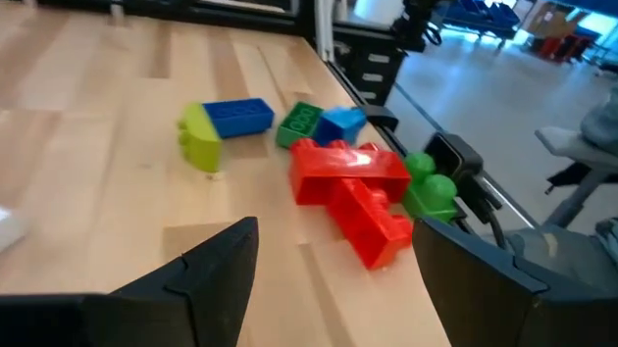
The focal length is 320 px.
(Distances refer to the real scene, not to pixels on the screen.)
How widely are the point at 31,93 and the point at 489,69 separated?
4.449 metres

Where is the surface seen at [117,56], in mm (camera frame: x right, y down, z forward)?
(-236, -144, 391)

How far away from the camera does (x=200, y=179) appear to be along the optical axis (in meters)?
0.260

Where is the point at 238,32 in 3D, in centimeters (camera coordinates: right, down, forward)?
(-12.0, -24.2, 54.7)

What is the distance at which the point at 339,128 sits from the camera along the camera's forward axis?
31.1 cm

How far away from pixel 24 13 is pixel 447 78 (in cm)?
339.6

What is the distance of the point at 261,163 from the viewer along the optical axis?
29.2 centimetres

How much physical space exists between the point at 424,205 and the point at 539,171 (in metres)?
2.382

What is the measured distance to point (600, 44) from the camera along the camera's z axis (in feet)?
14.382

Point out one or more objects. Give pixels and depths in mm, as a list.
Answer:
- red brick (349, 186): 239 mm

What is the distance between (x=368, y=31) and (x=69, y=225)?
0.611m

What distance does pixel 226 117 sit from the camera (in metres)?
0.301

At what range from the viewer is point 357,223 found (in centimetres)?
23.2

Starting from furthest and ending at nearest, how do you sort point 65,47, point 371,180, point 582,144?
point 582,144
point 65,47
point 371,180

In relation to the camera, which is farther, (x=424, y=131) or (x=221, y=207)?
(x=424, y=131)

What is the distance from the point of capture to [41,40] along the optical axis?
38.1 cm

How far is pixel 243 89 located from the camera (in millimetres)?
395

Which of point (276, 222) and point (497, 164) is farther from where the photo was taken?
point (497, 164)
